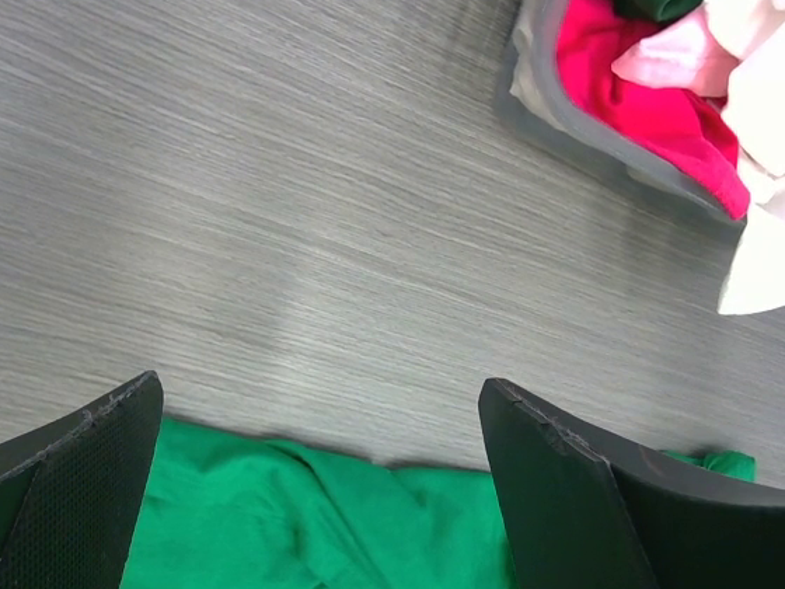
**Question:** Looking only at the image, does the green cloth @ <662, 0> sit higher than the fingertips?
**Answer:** yes

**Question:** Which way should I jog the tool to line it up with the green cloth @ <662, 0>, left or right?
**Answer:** right

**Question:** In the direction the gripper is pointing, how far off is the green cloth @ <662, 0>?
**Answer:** 22.3 centimetres

